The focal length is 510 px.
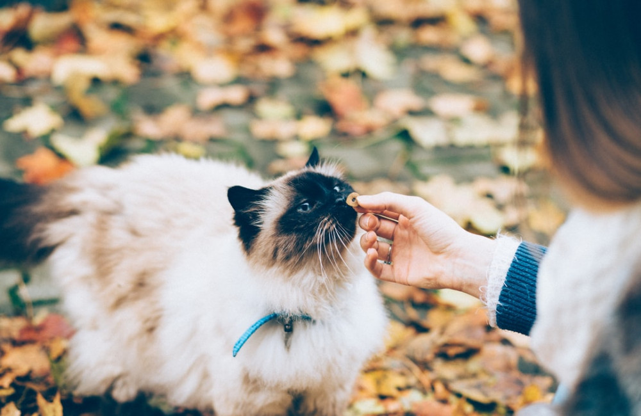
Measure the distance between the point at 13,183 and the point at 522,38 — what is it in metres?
2.01

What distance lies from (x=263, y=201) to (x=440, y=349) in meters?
1.11

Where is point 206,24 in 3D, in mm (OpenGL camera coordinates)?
(-857, 1384, -3879)

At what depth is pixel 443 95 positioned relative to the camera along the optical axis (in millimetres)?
3557

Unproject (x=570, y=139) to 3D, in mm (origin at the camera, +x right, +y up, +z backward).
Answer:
(523, 144, -1075)

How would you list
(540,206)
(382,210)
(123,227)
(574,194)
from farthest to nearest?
(123,227) > (382,210) > (540,206) > (574,194)

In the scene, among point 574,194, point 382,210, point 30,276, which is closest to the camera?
point 574,194

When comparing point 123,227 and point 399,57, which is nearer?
point 123,227

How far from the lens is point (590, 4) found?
1.01m

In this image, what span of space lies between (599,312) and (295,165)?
2064 mm

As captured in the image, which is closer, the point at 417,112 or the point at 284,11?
the point at 417,112

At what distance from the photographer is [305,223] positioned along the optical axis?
1642mm

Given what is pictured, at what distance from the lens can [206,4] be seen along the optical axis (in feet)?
13.2

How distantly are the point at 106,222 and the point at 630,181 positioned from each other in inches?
70.9

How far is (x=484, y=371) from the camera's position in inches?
86.8

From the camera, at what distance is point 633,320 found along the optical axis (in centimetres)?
109

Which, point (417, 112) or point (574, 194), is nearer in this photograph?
point (574, 194)

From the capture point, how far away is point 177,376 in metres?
1.99

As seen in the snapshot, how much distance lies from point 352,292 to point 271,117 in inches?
71.9

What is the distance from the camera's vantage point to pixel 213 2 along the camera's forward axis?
4.01 m

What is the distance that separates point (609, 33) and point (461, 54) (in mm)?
3102

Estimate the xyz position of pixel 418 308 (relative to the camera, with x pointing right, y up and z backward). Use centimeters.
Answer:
(47, -48, -248)

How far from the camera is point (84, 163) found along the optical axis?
2809mm
